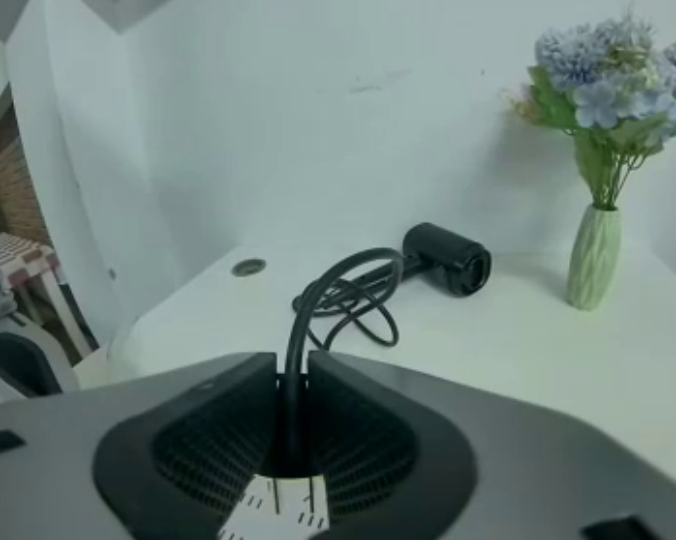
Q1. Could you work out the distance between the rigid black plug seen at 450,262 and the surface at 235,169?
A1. 443 millimetres

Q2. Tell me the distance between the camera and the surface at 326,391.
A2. 105 millimetres

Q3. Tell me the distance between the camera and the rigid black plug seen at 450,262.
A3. 380 millimetres

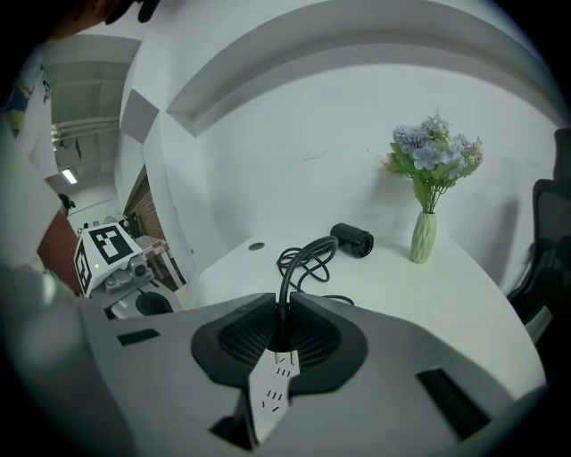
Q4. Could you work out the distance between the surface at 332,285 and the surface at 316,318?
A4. 231 millimetres

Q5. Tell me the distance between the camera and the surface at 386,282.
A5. 240 millimetres

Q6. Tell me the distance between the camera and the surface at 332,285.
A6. 276 millimetres

